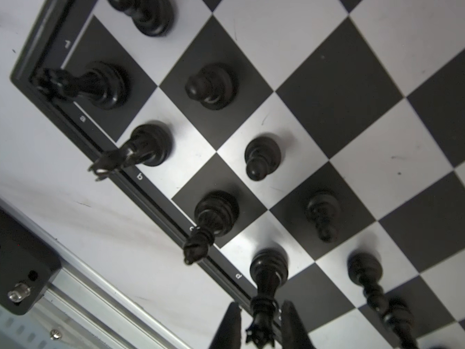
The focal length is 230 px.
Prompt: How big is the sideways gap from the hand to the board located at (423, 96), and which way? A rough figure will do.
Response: Right 0.06 m.

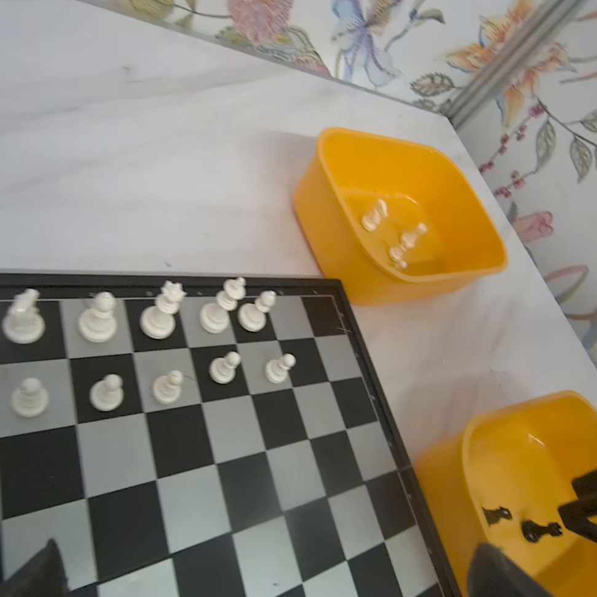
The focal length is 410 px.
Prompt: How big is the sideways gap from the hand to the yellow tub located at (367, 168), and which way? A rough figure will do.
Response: Right 0.12 m.

